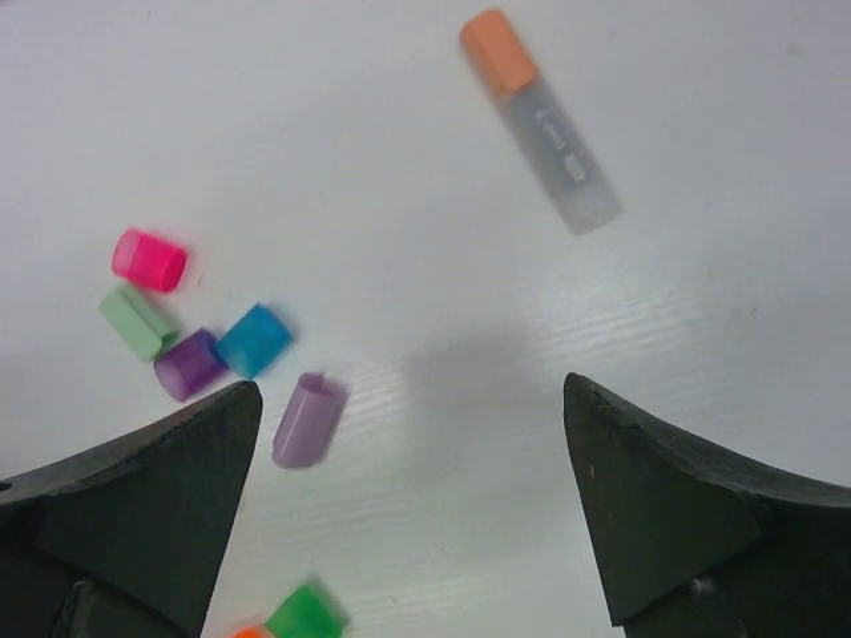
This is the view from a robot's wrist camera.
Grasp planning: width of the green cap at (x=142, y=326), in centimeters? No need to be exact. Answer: 2 centimeters
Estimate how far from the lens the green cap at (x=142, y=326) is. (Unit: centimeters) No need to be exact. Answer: 26 centimeters
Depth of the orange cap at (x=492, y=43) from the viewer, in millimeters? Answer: 246 millimeters
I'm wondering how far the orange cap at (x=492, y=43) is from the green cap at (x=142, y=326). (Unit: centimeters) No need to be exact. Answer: 22 centimeters
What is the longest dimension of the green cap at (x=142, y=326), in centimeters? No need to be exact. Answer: 4 centimeters
